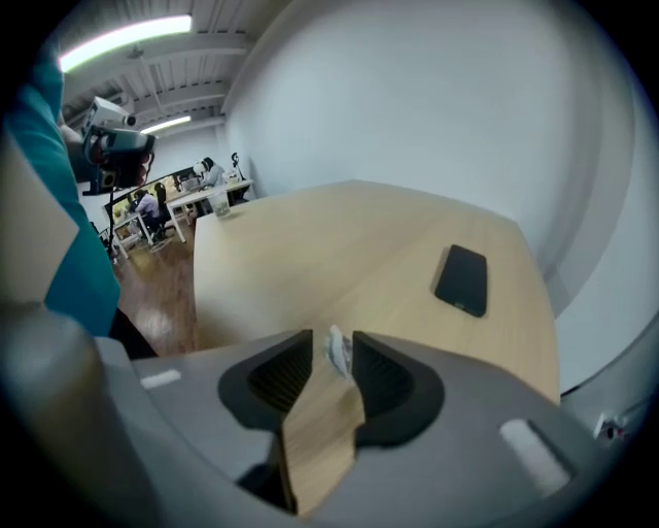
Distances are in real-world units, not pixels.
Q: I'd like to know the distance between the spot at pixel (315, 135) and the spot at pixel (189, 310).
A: 186.6 cm
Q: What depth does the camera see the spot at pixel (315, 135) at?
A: 115.9 cm
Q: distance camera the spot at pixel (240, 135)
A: 246.5 cm
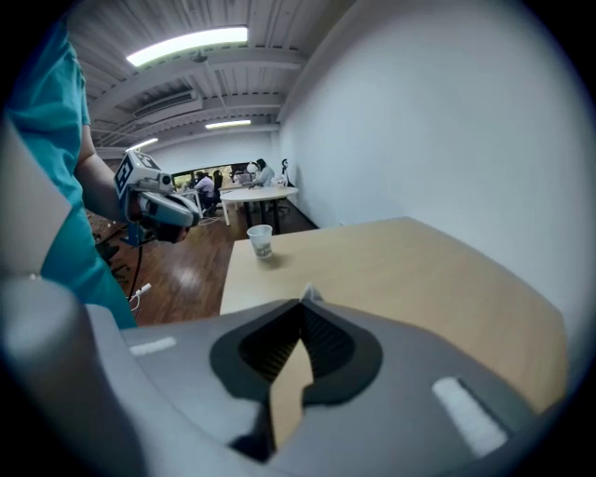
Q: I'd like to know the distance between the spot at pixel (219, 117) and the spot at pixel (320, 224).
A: 514.6 cm
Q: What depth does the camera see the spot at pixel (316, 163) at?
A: 203.5 cm
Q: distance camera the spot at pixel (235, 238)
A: 224.8 cm
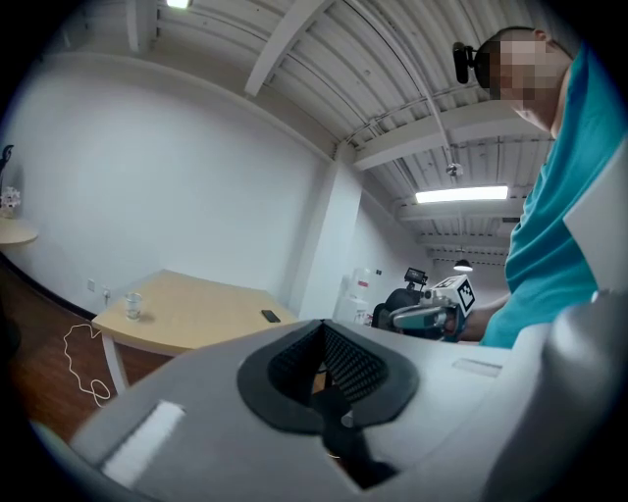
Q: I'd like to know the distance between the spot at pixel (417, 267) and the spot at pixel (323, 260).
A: 389.6 cm
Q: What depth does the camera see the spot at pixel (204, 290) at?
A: 89.8 cm
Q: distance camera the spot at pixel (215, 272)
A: 122.4 cm
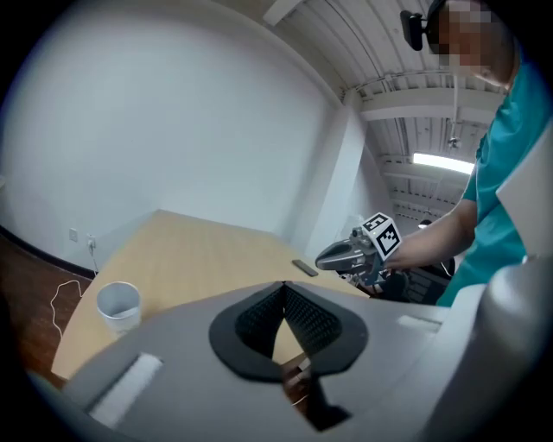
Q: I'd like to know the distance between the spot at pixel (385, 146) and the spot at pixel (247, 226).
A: 294.9 cm
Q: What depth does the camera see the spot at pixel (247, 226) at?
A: 118.2 cm
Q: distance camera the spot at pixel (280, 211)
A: 133.5 cm
